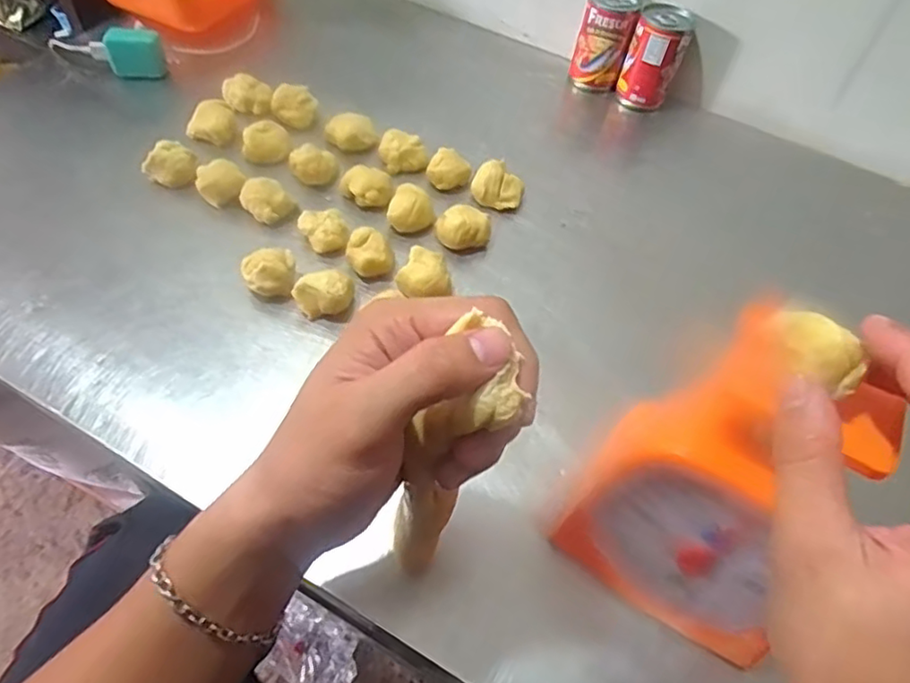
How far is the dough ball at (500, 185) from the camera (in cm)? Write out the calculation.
Opposite edges: (470, 185), (524, 185)
Actual size: about 4.7 cm
Size in pixels = 524 - 470 = 54 px
Focal length: about 620 px
Depth = focal length * actual size / size in pixels = 620 * 4.7 / 54 = 54.0 cm
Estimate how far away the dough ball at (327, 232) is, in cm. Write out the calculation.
Opposite edges: (298, 229), (350, 230)
Actual size: about 4.2 cm
Size in pixels = sqrt((350 - 298)^2 + (230 - 229)^2) = 52 px
Depth = focal length * actual size / size in pixels = 620 * 4.2 / 52 = 50.1 cm
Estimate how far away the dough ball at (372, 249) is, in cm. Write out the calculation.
Opposite edges: (369, 226), (369, 279)
Actual size: about 4.1 cm
Size in pixels = 279 - 226 = 53 px
Depth = focal length * actual size / size in pixels = 620 * 4.1 / 53 = 48.0 cm
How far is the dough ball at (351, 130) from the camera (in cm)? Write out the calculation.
Opposite edges: (324, 132), (377, 133)
Actual size: about 4.8 cm
Size in pixels = sqrt((377 - 324)^2 + (133 - 132)^2) = 53 px
Depth = focal length * actual size / size in pixels = 620 * 4.8 / 53 = 56.2 cm
